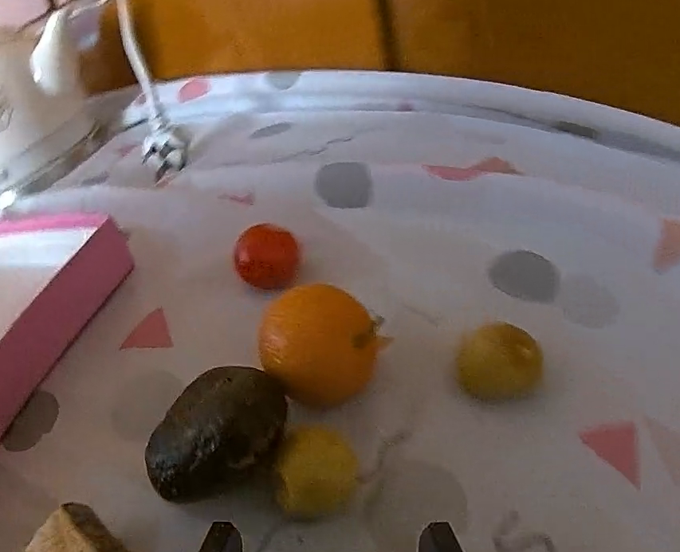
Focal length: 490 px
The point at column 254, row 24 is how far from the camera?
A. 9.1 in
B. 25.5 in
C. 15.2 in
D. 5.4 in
C. 15.2 in
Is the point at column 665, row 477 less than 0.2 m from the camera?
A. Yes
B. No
A. Yes
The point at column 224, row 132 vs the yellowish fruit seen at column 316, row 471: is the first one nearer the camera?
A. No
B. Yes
A. No
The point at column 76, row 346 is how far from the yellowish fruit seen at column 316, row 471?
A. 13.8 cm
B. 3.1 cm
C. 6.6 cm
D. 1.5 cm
A. 13.8 cm
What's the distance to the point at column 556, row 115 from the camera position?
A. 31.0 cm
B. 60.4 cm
A. 31.0 cm
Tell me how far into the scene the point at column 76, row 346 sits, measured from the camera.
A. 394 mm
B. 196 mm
B. 196 mm
